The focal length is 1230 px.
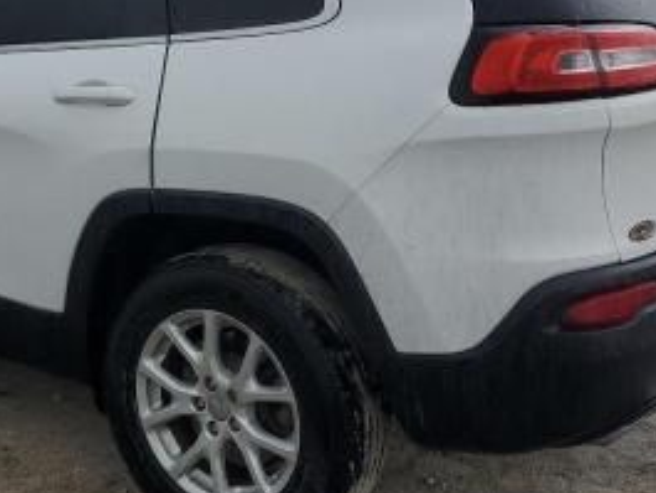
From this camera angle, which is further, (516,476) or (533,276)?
(516,476)

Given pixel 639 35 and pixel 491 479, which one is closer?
pixel 639 35

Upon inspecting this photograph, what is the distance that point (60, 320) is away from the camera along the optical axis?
331 cm

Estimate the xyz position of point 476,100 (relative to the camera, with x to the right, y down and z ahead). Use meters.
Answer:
(0.31, -0.31, 2.64)

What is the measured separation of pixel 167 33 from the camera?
3061 millimetres

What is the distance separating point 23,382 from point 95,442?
57 cm

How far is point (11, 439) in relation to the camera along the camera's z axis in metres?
3.82

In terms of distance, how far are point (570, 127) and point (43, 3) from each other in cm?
150

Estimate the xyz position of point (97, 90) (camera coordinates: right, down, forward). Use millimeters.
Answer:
(-585, -397, 3097)

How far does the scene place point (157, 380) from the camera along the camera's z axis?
314cm

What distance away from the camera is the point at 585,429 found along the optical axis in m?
2.82

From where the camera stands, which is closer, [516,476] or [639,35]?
[639,35]

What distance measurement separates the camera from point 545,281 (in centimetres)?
269

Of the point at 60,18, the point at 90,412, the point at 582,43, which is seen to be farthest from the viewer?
the point at 90,412

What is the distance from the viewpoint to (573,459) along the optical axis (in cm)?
378

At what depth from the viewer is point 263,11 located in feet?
9.63

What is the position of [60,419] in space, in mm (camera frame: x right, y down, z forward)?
(-862, 561, 3972)

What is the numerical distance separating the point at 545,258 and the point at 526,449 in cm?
45

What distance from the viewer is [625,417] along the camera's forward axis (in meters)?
2.85

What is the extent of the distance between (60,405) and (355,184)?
1.77 meters

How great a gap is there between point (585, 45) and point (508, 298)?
56cm

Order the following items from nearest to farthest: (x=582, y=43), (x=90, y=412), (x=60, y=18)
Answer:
(x=582, y=43)
(x=60, y=18)
(x=90, y=412)

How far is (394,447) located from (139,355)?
994 millimetres
